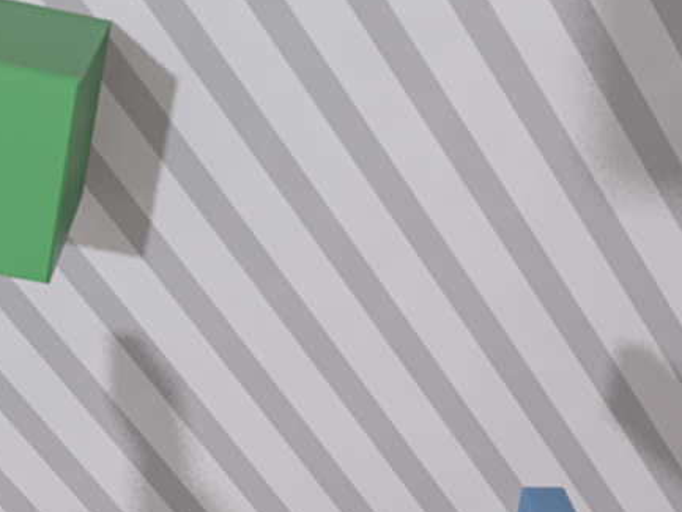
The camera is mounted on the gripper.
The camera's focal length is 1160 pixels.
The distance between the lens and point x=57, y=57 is 0.193 m.
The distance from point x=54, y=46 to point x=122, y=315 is 0.073 m.
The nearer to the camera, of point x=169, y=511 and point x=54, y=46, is point x=54, y=46.
